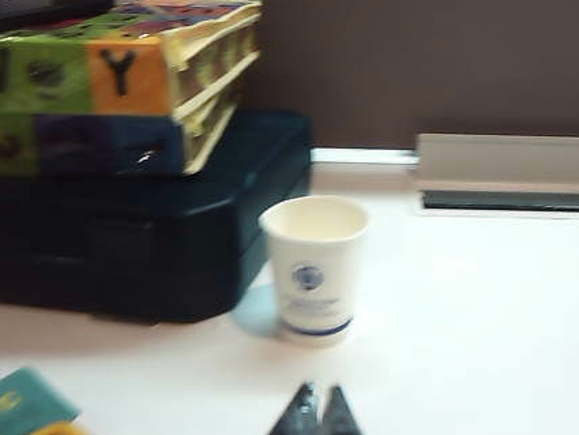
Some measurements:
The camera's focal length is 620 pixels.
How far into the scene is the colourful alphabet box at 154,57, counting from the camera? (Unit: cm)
About 41.7 centimeters.
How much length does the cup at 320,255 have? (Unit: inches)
About 4.0 inches.
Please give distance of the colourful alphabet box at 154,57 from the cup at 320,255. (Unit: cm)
About 17.4 centimeters.
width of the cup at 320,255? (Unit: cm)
About 5.7 centimeters.
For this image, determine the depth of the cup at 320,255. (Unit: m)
About 0.391 meters.
